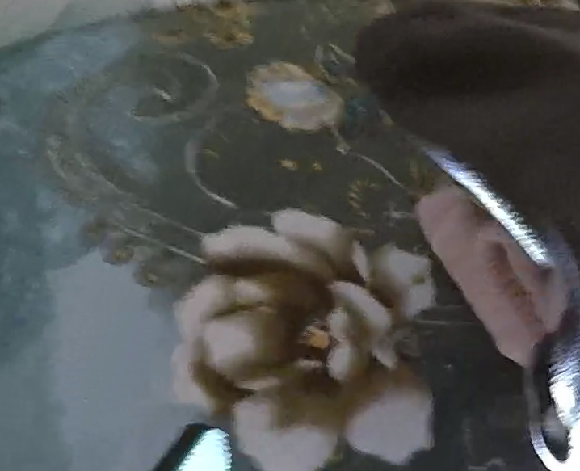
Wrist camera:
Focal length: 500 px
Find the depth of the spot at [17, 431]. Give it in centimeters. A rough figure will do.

The spot at [17, 431] sits 25cm from the camera.

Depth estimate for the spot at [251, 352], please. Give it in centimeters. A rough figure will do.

From where the picture was taken, the spot at [251, 352] is about 28cm away.

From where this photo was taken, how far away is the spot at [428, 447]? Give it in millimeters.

The spot at [428, 447] lies at roughly 257mm from the camera.

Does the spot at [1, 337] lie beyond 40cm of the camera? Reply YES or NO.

NO

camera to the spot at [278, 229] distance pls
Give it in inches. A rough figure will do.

The spot at [278, 229] is at a depth of 13in.

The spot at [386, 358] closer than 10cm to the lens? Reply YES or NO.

NO

